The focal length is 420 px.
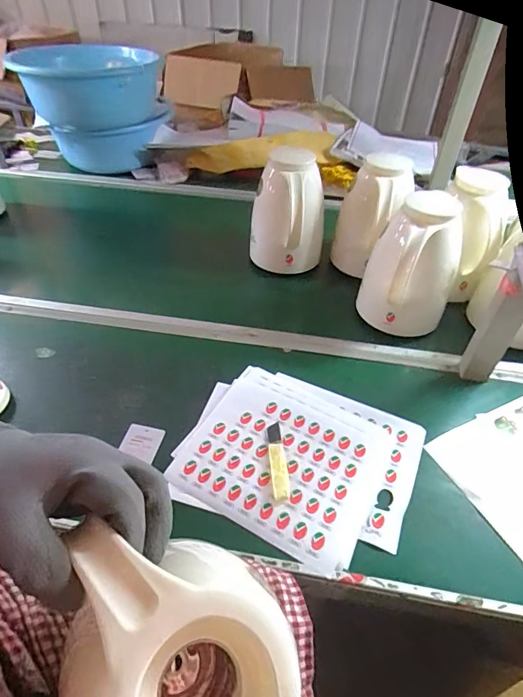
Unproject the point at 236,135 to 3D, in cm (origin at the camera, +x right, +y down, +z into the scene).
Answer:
(-5.9, -50.7, 98.8)

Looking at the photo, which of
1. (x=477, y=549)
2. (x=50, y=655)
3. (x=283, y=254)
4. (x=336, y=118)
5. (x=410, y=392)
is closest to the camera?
(x=50, y=655)

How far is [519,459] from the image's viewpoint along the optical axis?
0.56 m

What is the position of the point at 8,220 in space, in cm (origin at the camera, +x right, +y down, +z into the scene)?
(-54.3, -27.4, 89.4)

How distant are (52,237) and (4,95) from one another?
1.02 m

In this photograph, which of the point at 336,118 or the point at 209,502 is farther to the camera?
the point at 336,118

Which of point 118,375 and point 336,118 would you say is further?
point 336,118

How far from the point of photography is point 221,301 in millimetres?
790

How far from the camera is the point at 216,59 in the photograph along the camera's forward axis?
159.0 centimetres

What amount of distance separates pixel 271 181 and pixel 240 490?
1.715 ft

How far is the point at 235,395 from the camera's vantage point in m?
0.60

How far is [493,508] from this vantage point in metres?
0.50

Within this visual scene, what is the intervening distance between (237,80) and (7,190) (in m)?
1.31

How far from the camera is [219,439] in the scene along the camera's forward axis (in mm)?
547

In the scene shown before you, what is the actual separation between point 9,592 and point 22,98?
1779 millimetres

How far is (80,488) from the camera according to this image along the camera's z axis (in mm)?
227

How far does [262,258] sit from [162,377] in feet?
1.00

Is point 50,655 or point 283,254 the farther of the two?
point 283,254

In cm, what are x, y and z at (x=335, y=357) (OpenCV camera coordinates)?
(11.7, 1.4, 65.8)

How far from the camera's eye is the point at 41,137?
106.1cm

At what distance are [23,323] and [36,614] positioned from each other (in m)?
0.48

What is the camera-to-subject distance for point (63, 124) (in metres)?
0.85

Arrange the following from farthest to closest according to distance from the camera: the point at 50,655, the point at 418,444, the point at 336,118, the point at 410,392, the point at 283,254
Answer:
the point at 336,118 → the point at 283,254 → the point at 410,392 → the point at 418,444 → the point at 50,655
